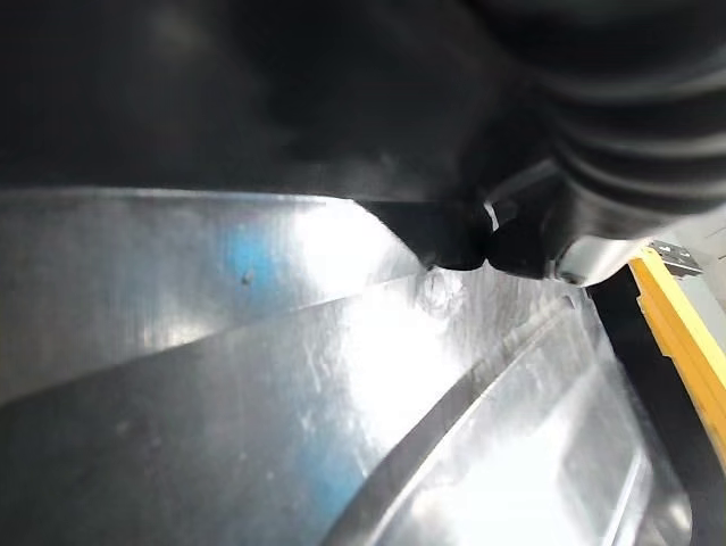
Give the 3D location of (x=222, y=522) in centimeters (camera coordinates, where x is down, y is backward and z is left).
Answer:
(4.4, -6.1, 2.5)

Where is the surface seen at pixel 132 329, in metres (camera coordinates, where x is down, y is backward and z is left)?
(0.009, -0.058, 0.038)

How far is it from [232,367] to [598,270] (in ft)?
0.290

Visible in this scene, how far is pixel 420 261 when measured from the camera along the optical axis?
10.4cm

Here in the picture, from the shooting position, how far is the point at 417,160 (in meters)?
0.082

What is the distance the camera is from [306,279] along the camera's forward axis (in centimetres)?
7.9

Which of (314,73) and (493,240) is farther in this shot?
(493,240)

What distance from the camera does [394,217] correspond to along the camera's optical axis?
0.325 ft

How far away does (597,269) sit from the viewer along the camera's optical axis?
85mm

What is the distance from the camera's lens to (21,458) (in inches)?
1.87

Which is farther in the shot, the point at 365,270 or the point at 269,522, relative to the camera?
the point at 365,270

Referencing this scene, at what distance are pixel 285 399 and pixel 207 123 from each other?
5.3cm

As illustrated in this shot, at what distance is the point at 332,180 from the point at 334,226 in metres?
0.012

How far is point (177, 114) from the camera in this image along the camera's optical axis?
5.4 cm

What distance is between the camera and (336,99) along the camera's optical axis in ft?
0.197

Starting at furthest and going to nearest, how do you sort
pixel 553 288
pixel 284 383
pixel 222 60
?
pixel 553 288, pixel 284 383, pixel 222 60

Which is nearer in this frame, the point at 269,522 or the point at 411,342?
the point at 269,522

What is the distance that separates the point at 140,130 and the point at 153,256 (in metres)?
0.021

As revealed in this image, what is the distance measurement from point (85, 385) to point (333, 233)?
0.181 feet

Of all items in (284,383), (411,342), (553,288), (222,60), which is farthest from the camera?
(553,288)

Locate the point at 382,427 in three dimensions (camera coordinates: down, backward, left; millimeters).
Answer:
(38, -84, -5)

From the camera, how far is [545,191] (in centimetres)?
8.9
